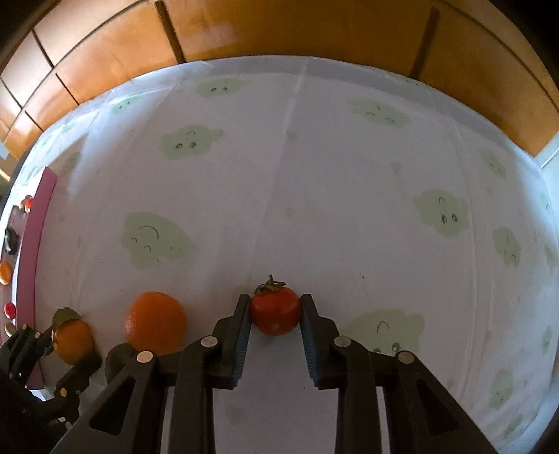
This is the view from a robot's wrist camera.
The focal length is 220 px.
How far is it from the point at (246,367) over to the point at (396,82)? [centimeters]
35.5
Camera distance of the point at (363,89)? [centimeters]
18.9
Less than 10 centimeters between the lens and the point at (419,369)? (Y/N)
Y
